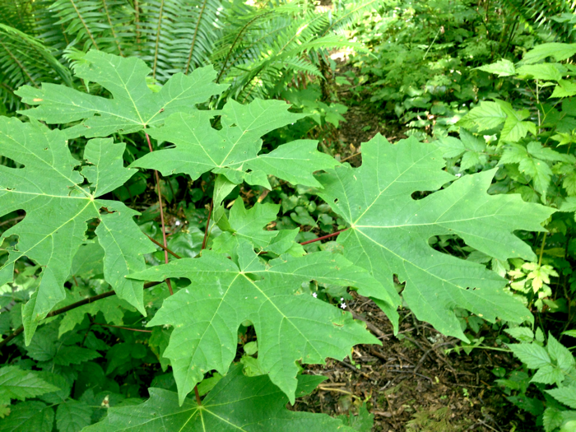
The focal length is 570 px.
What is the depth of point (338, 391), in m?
0.942
